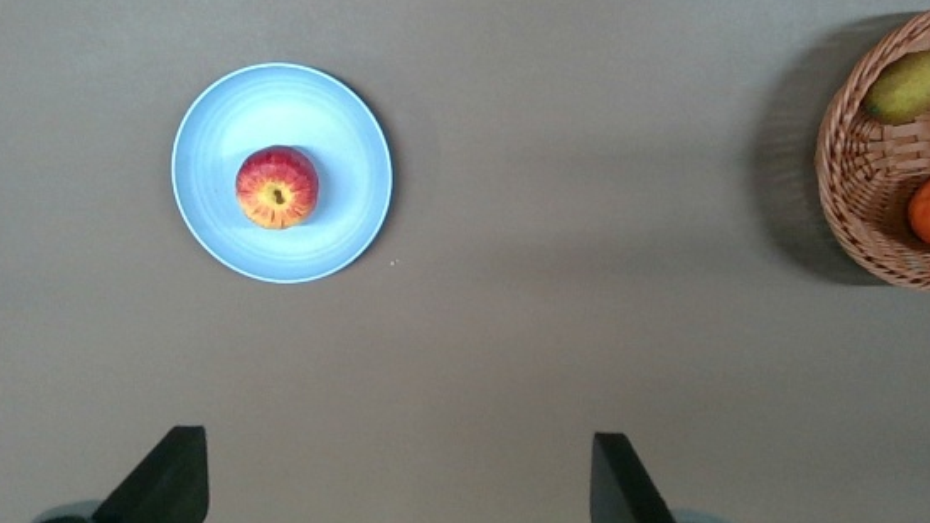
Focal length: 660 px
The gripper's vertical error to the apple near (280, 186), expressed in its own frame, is 5.9 cm up.
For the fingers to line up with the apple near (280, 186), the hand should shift 12.5 cm to the left.
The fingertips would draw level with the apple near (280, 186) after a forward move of 38.9 cm.
